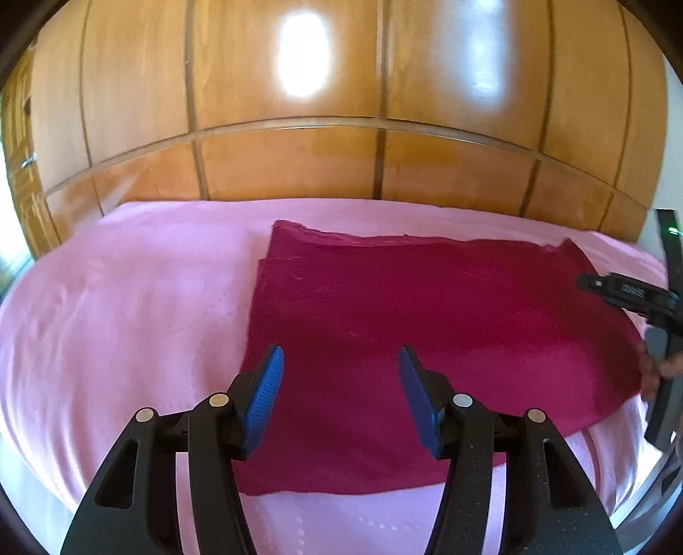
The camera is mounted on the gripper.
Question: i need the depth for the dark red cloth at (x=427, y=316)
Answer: Roughly 20.7 centimeters.

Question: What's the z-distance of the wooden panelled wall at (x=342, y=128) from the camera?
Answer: Roughly 43.0 centimeters.

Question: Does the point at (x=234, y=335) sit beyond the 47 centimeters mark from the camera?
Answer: No.

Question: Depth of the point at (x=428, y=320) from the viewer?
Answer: Roughly 20.4 centimeters.

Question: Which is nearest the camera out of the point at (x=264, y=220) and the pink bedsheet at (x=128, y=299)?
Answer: The pink bedsheet at (x=128, y=299).

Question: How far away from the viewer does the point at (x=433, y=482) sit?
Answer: Roughly 11.8 centimeters.

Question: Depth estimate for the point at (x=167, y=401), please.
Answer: Roughly 15.3 centimeters.

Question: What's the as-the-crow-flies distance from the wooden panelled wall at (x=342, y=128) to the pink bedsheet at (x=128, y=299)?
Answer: Roughly 44.3 centimeters.

